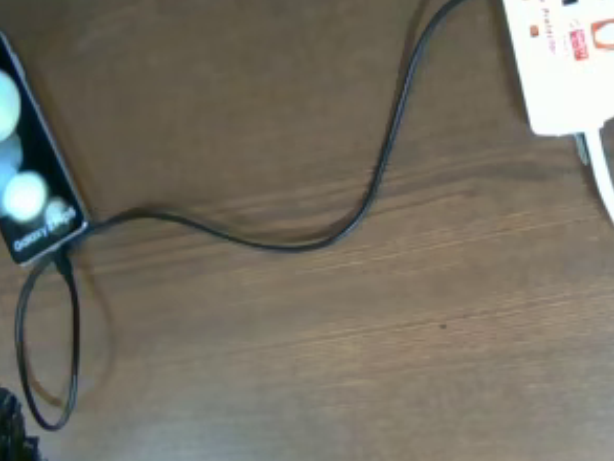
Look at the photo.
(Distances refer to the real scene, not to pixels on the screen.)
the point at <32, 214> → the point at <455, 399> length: 32 cm
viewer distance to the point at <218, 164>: 47 cm
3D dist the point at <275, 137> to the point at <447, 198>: 12 cm
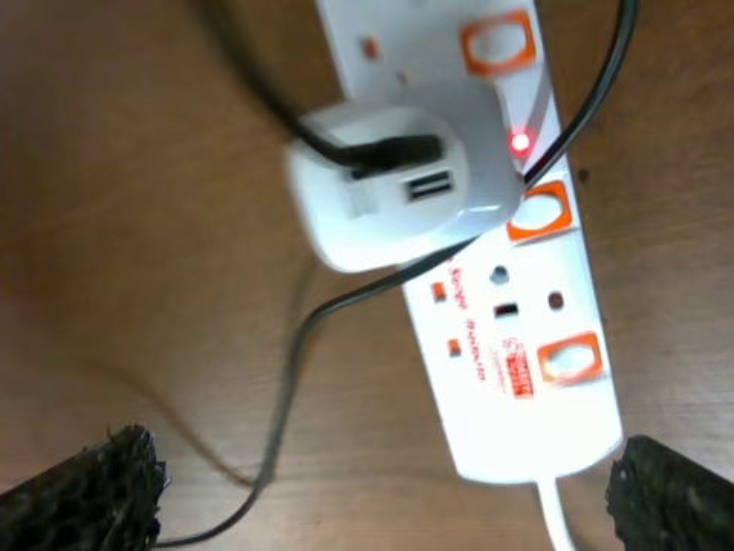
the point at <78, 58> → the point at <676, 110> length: 26 cm
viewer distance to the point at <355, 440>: 25 cm
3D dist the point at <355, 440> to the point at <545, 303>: 13 cm
